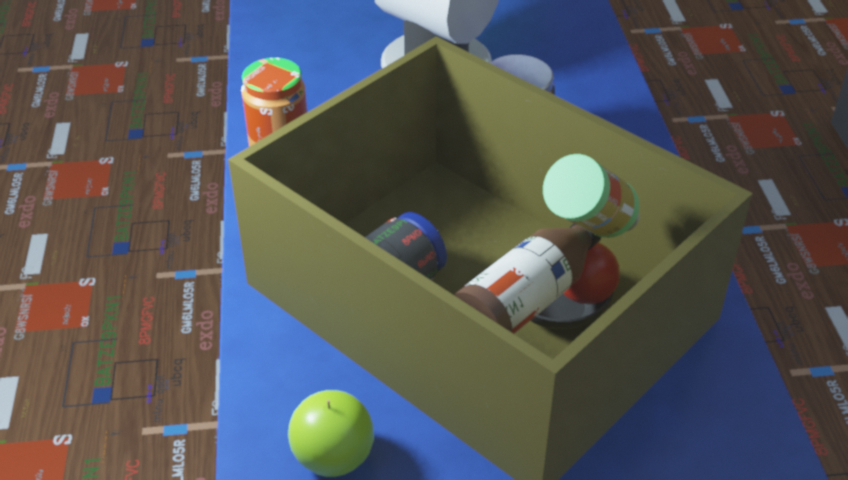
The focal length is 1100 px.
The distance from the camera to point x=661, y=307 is 99.0 centimetres.
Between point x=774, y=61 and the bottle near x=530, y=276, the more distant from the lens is point x=774, y=61.
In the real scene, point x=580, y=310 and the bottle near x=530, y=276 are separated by 16.4 centimetres, point to point.
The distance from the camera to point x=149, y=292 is 209.9 centimetres.
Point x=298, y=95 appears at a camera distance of 122.9 centimetres.
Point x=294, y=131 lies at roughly 111.0 centimetres from the camera.
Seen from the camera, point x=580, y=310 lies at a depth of 114.6 centimetres.
